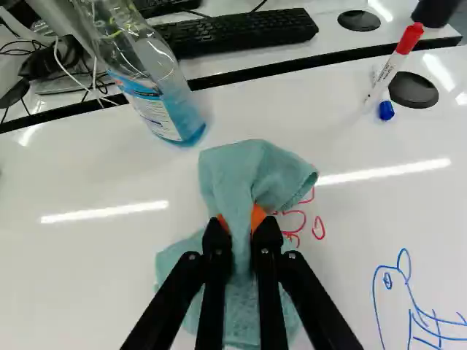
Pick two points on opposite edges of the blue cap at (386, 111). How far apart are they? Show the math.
Actual size ≈ 3.3 cm
Opposite edges: (386, 100), (386, 121)
Size in the image = 121 − 100 = 21 px
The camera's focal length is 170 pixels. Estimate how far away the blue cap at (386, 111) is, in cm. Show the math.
Depth = focal length × actual size ÷ size in the image = 170 × 3.3 ÷ 21 = 26.7 cm
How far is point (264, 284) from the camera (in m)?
0.104
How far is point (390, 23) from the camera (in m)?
0.362
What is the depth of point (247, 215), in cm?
13.4
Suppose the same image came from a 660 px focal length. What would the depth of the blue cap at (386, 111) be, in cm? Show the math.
Depth = focal length × actual size ÷ size in the image = 660 × 3.3 ÷ 21 = 103.7 cm
